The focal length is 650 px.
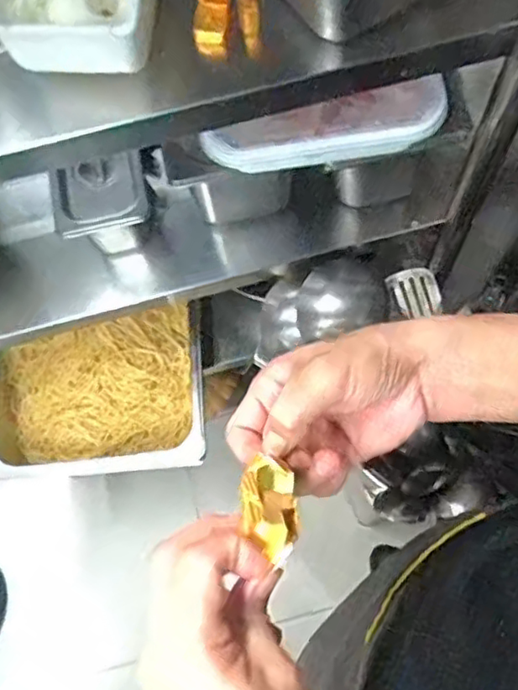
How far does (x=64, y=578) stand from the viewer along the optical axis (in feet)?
6.72

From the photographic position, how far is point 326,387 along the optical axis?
0.35m

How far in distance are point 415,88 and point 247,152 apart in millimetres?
171

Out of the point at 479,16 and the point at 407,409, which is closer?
the point at 407,409

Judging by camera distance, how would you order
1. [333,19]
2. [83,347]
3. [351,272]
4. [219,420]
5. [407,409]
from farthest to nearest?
[219,420] > [83,347] > [351,272] > [333,19] > [407,409]

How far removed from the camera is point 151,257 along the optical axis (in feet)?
2.83

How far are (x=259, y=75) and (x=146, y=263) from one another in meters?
0.34

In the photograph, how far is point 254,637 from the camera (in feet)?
1.03

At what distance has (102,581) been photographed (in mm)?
2085

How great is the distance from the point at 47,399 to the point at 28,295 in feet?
0.73

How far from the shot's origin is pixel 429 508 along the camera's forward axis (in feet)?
2.86

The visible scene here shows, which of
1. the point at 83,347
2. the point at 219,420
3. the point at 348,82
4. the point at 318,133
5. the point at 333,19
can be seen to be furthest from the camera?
the point at 219,420

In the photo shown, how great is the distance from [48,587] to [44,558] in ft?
0.30

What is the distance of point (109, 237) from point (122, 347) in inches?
9.93

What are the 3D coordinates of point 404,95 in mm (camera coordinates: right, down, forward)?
(139, -239, 609)

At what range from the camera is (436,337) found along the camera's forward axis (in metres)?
0.39

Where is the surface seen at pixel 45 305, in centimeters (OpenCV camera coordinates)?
(-29.6, -5.6, 91.0)

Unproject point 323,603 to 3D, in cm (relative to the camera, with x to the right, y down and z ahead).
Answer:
(14.4, 57.5, 144.5)

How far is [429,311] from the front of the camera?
97.7cm

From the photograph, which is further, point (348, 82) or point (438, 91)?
point (438, 91)

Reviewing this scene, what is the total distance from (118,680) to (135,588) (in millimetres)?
263

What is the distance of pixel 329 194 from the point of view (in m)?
0.82

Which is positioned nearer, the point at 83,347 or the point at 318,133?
the point at 318,133
